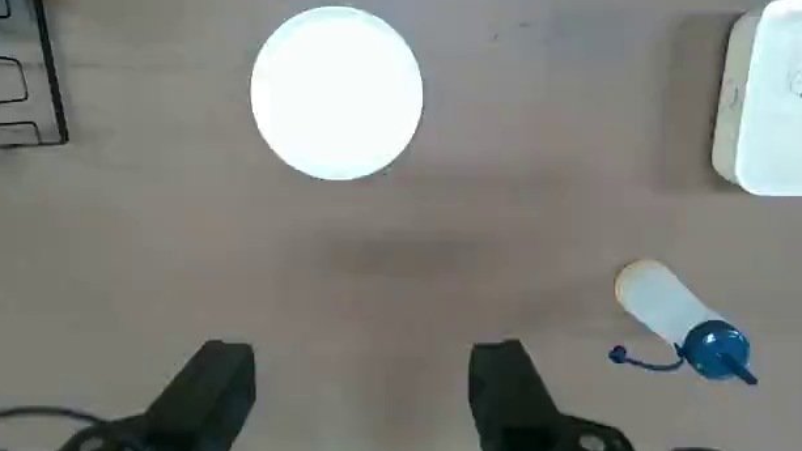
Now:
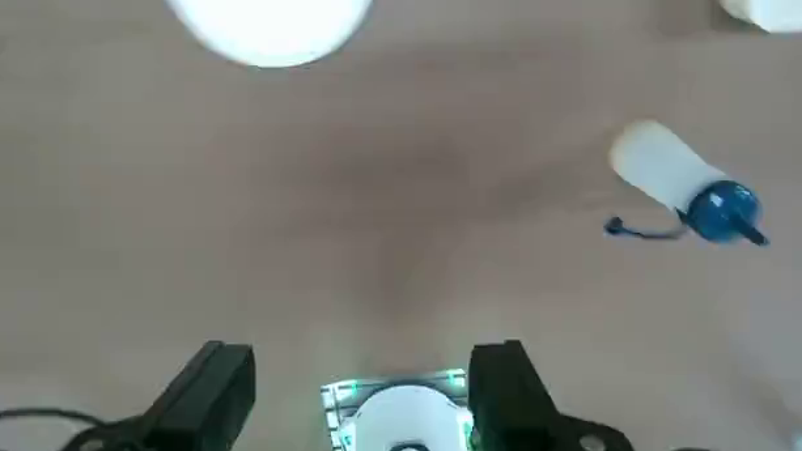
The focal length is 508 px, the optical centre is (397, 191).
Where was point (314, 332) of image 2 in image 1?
[321, 430]
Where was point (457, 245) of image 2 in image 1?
[468, 357]
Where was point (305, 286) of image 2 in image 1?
[320, 382]
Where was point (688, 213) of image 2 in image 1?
[685, 348]
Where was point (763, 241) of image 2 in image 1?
[755, 383]
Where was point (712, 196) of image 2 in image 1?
[708, 335]
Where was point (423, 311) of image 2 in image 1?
[429, 421]
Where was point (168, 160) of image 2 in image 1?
[218, 247]
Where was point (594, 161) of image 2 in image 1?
[601, 292]
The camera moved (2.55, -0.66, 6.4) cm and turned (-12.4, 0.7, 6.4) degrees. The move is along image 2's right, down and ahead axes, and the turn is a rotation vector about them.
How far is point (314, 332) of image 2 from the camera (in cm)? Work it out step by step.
Same point in image 1: (321, 430)
Lens distortion: small
Without the rotation = (321, 430) rotated by (12.4, -0.7, -6.4) degrees = (340, 313)
Shift in x = 340 - 314 = 26 px
Pixels from centre = 340 - 397 = -57 px
Depth = (focal length * move right - pixels from centre * move ahead) / shift = (508 * 2.55 - (-57) * 6.4) / 26 = (1295.4 - (-364.8)) / 26 = 1660.2 / 26 = 63.9 cm
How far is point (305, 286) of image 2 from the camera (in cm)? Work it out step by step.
Same point in image 1: (320, 382)
Lens distortion: small
Without the rotation = (320, 382) rotated by (12.4, -0.7, -6.4) degrees = (333, 272)
Shift in x = 333 - 305 = 28 px
Pixels from centre = 333 - 397 = -64 px
Depth = (focal length * move right - pixels from centre * move ahead) / shift = (508 * 2.55 - (-64) * 6.4) / 28 = (1295.4 - (-409.6)) / 28 = 1705 / 28 = 60.9 cm
